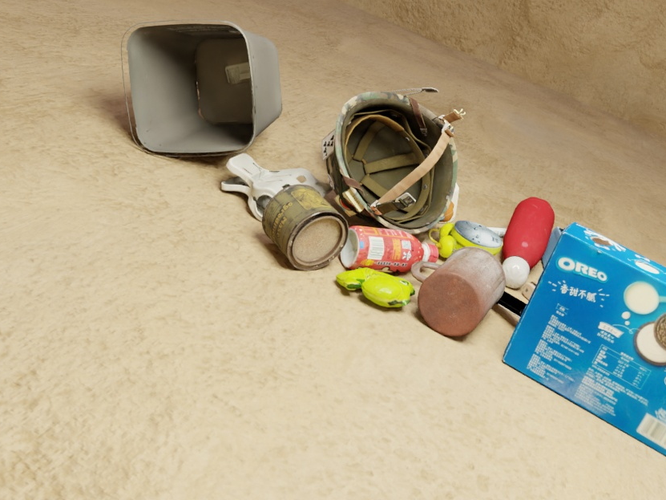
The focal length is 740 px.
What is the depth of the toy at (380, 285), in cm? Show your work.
Edges: (337, 275), (410, 298)
Real size ≈ 9.9 cm
Size in pixels = √((410 - 337)² + (298 - 275)²) = 77 px
Depth = focal length × real size / size in pixels = 740 × 9.9 / 77 = 95.1 cm
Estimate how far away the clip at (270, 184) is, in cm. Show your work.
Edges: (225, 165), (326, 191)
Real size ≈ 15.2 cm
Size in pixels = √((326 - 225)² + (191 - 165)²) = 104 px
Depth = focal length × real size / size in pixels = 740 × 15.2 / 104 = 108.2 cm
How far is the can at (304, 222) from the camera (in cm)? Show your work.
Edges: (274, 195), (335, 257)
Real size ≈ 11.4 cm
Size in pixels = √((335 - 274)² + (257 - 195)²) = 87 px
Depth = focal length × real size / size in pixels = 740 × 11.4 / 87 = 97.0 cm
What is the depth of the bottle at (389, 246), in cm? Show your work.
Edges: (342, 248), (438, 255)
Real size ≈ 13.5 cm
Size in pixels = √((438 - 342)² + (255 - 248)²) = 96 px
Depth = focal length × real size / size in pixels = 740 × 13.5 / 96 = 104.1 cm
